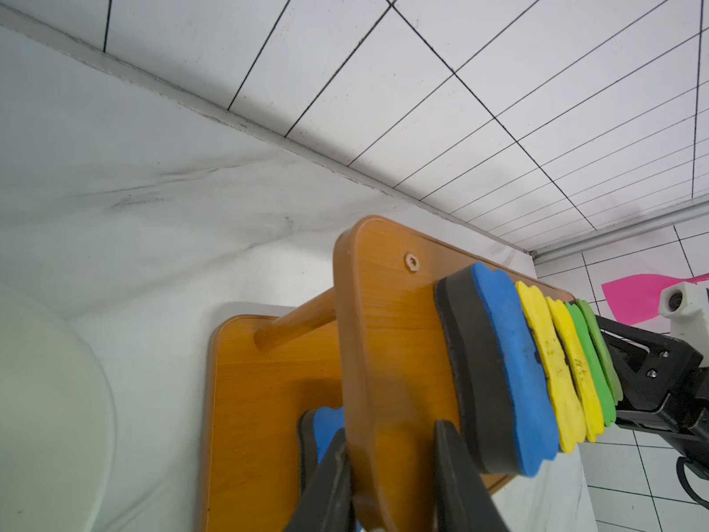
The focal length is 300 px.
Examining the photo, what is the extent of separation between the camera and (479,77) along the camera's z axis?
254 mm

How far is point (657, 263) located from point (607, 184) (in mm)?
262

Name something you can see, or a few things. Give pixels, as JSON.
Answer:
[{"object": "white dish", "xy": [17, 390]}]

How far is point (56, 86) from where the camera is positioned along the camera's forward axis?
0.628 feet

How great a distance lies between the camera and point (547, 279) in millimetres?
695

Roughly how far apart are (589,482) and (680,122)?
66.9 cm

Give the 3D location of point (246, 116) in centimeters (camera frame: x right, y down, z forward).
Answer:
(-9.3, -12.4, 27.7)

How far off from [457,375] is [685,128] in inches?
18.65

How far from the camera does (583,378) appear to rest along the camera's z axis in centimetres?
12.7

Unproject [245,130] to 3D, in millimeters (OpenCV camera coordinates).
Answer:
(-93, -112, 276)

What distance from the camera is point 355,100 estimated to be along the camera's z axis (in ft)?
0.885

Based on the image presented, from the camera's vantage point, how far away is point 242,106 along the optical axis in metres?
0.268

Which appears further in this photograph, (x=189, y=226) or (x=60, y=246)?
(x=189, y=226)

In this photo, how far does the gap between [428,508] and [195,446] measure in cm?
16.5

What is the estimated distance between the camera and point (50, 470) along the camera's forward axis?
12.3cm

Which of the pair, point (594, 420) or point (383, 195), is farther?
point (383, 195)

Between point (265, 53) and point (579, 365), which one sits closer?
point (579, 365)

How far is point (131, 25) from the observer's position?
209 mm
